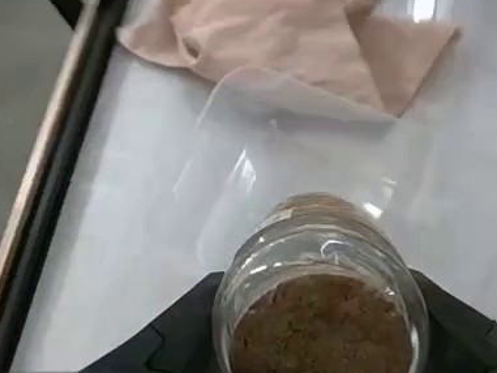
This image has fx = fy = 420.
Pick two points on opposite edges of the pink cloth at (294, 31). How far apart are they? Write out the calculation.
Real size ≈ 22.4 cm
Edge pixels: (158, 5), (436, 58)
Size in pixels = √((436 - 158)² + (58 - 5)²) = 283 px
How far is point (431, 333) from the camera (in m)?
0.077
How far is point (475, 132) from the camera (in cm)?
32.1
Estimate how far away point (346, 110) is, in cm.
30.5
